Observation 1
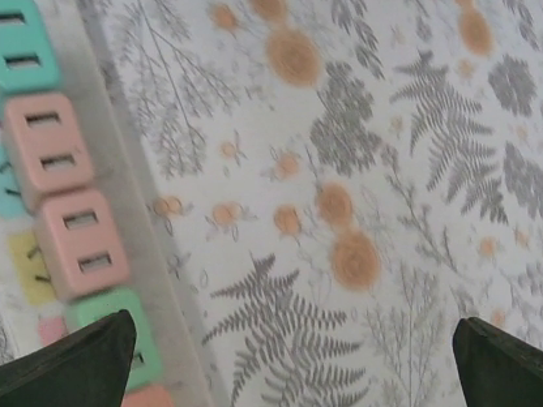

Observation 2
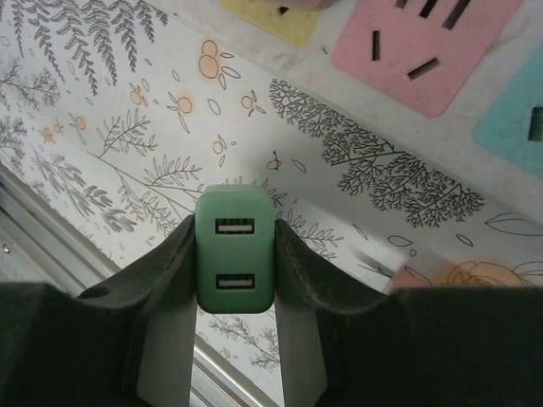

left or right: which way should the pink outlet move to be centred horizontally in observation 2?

left

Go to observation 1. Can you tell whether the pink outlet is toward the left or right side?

left

